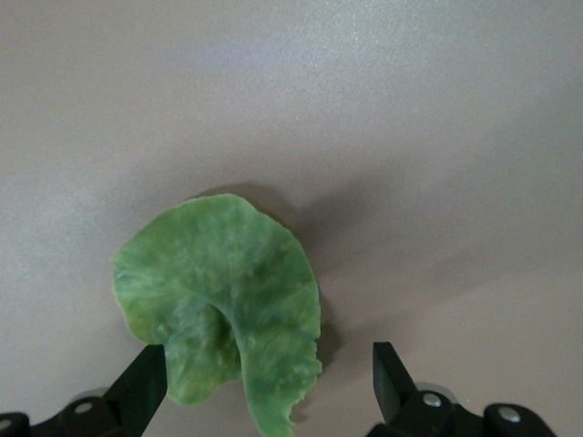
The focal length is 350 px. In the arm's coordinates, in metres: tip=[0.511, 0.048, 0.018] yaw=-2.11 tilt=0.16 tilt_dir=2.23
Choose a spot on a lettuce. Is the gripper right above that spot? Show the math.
Lettuce: pixel (223, 305)
Going straight down, the gripper lands at: (274, 323)
Error right in the image ≈ -0.027 m
Error up in the image ≈ 0.008 m
Image right, in the arm's axes = (cos(yaw), sin(yaw)) = (cos(-2.11), sin(-2.11)) = (-0.513, -0.858)
Image up, in the arm's axes = (-sin(yaw), cos(yaw)) = (0.858, -0.513)
Move = error right · image right + error up · image up = -0.027 · (-0.513, -0.858) + 0.008 · (0.858, -0.513) = (0.021, 0.019) m
New position = tip + move = (0.511, 0.048) + (0.021, 0.019) = (0.532, 0.067) m
Length of the move = √(0.021² + 0.019²) = 0.028 m
Lined up (within 0.02 m)? 0.028 ≥ 0.02, so no
